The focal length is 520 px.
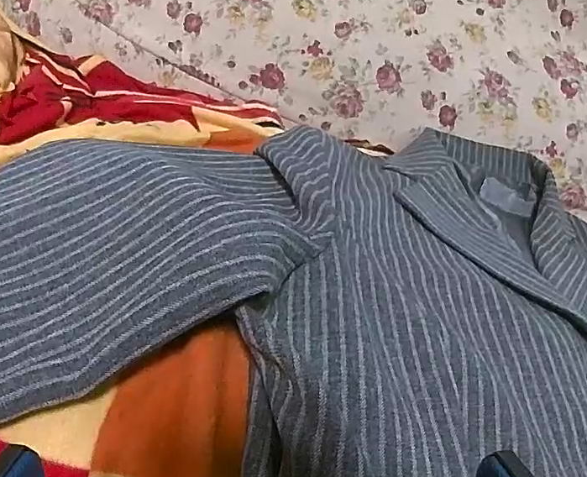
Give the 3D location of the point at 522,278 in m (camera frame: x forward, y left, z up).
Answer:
(0.325, -0.155, -0.023)

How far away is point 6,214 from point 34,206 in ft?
0.047

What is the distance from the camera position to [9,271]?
19.5 centimetres

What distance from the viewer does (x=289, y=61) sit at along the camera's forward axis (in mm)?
479

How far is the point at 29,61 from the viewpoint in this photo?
0.444 m

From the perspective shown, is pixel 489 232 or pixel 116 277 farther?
pixel 489 232

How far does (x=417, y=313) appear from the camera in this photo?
0.253 m

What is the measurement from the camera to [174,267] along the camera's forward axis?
0.651 ft

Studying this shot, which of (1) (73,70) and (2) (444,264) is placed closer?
(2) (444,264)

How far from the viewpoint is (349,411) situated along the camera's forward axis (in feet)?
0.636

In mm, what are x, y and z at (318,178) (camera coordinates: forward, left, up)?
(323, -16, 38)

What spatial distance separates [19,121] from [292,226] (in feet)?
0.904

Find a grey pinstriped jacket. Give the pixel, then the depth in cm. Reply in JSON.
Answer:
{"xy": [433, 404], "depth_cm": 21.5}

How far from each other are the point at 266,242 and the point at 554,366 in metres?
0.176

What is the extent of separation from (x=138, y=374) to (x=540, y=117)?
0.473 metres

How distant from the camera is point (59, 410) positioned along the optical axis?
0.558ft

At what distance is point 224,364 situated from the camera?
0.664 ft

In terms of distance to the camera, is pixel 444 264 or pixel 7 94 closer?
pixel 444 264
